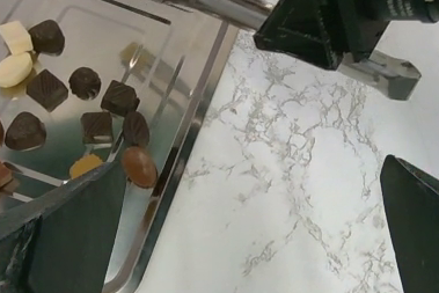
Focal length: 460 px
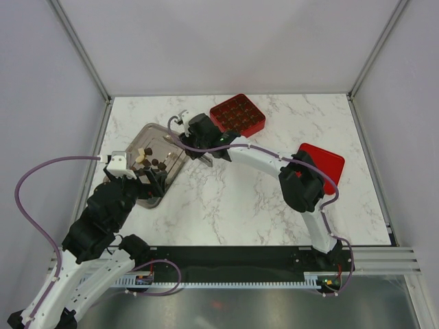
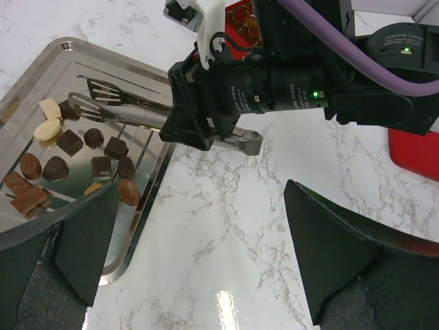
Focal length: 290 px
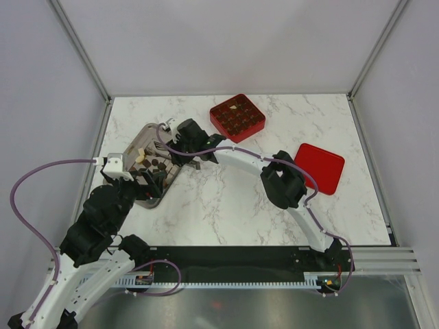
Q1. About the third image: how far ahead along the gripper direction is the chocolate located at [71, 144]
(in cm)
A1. 19.1 centimetres

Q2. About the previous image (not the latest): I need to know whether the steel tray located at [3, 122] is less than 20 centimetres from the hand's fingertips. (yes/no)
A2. No

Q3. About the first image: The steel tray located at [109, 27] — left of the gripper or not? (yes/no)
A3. Yes

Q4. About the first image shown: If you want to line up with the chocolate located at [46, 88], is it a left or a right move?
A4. Left

